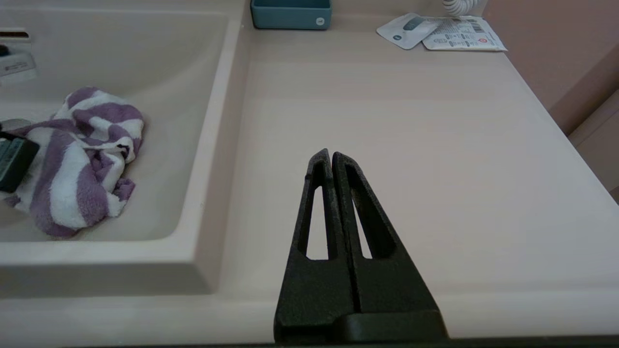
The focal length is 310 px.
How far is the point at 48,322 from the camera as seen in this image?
224 mm

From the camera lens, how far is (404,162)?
322mm

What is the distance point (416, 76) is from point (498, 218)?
8.47 inches

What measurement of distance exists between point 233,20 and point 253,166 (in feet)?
0.658

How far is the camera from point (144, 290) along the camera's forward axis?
23.1cm

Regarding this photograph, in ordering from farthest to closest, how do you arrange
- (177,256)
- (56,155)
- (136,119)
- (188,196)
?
(136,119) → (56,155) → (188,196) → (177,256)

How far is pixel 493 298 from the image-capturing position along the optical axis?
0.240m

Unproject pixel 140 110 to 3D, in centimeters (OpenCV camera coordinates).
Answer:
(-23.7, -9.2, 42.1)

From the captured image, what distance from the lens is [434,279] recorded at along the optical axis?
0.249 metres

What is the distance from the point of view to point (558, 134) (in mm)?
352

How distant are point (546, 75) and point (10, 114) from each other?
931mm

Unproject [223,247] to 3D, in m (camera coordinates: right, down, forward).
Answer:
(-0.075, 0.060, 0.263)

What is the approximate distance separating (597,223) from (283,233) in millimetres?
293

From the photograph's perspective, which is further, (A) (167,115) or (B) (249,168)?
(A) (167,115)

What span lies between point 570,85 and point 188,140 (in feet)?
2.497

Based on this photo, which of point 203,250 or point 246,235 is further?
point 246,235

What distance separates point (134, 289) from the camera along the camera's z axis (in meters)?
0.227

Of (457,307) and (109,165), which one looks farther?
(109,165)

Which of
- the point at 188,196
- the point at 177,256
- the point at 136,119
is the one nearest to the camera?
the point at 177,256

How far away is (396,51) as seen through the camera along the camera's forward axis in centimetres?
44.1

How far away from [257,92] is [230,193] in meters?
0.148

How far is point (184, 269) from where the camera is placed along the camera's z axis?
8.18 inches

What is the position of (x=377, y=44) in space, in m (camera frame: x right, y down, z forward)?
(0.097, -0.195, 0.450)
